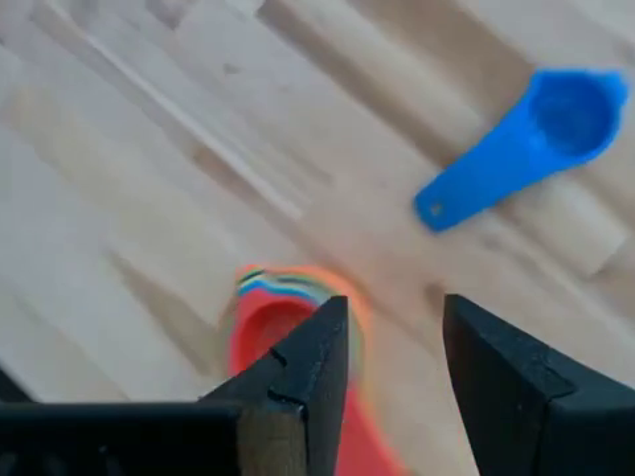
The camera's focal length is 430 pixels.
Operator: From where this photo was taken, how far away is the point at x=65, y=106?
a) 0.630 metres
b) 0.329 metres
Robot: b)
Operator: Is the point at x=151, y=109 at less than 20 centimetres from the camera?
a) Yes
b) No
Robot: b)
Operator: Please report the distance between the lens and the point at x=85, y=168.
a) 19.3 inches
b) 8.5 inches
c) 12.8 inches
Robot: c)
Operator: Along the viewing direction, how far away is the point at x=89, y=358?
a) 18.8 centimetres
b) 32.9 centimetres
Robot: b)
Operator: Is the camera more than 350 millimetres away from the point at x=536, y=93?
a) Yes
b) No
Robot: b)
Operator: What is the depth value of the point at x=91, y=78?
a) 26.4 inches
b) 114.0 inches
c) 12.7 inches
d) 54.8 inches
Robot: c)
